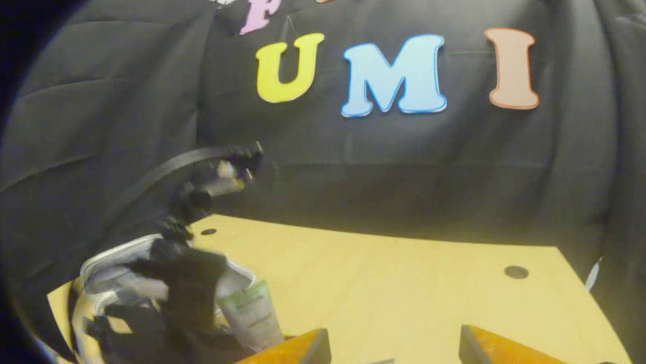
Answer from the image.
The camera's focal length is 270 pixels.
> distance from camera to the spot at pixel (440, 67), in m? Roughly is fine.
0.68 m
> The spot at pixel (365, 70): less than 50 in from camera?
yes
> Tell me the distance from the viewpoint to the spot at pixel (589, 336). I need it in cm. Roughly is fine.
16 cm
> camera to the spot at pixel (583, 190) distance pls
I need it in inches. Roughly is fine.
19 in
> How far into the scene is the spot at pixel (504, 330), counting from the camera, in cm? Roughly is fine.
26 cm
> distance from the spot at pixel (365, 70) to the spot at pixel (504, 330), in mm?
859 mm
